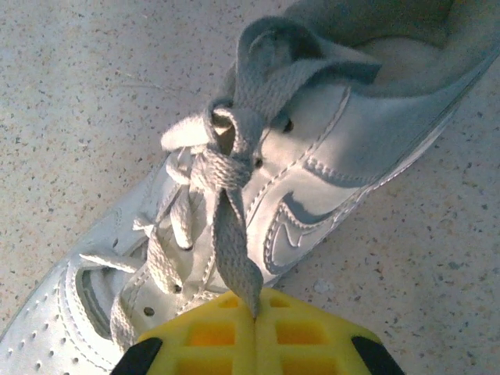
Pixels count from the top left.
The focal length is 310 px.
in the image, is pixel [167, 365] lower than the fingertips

Yes.

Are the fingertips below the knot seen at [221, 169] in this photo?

Yes.

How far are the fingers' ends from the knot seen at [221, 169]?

0.045 m.

